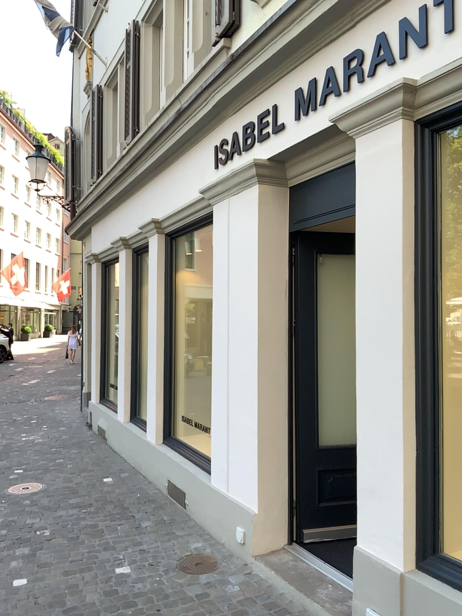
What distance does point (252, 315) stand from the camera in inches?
139

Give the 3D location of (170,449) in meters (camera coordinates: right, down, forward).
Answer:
(-0.58, 1.36, 4.86)

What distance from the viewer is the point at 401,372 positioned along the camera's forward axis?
7.79 feet

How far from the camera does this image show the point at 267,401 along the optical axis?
3486mm

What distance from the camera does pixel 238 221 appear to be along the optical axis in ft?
12.0

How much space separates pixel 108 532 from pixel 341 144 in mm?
3268

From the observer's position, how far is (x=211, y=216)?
4.14 m

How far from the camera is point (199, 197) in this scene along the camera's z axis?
13.8 feet

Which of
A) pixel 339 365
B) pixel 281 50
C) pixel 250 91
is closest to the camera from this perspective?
pixel 281 50

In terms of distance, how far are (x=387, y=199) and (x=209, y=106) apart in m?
1.93

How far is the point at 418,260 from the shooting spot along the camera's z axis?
2363 mm

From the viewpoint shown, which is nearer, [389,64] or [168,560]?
[389,64]

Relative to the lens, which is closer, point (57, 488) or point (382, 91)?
point (382, 91)

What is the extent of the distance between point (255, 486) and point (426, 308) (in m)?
1.81

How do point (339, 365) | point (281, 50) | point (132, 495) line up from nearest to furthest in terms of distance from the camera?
1. point (281, 50)
2. point (339, 365)
3. point (132, 495)

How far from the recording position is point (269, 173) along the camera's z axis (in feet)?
11.4

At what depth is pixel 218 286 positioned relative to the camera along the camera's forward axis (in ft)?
12.3

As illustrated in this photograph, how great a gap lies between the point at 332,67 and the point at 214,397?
228cm

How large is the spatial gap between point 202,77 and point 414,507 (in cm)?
324

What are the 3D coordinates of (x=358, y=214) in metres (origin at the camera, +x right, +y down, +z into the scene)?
(0.63, -0.46, 2.57)

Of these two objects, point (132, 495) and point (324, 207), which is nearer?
point (324, 207)

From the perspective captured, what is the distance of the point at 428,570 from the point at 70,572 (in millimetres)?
2261

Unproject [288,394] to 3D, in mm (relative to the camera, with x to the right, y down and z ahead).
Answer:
(398, 620, 3609)
